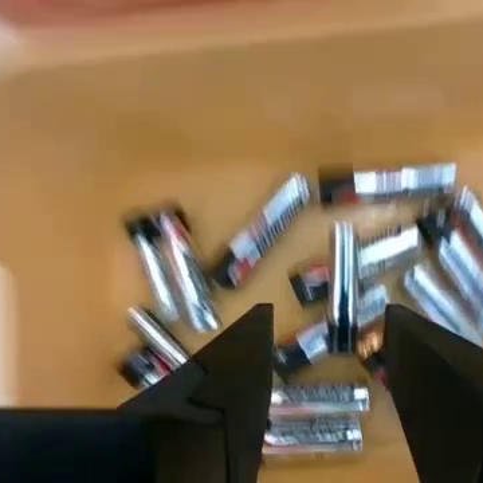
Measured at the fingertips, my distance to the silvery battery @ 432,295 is 57 millimeters.
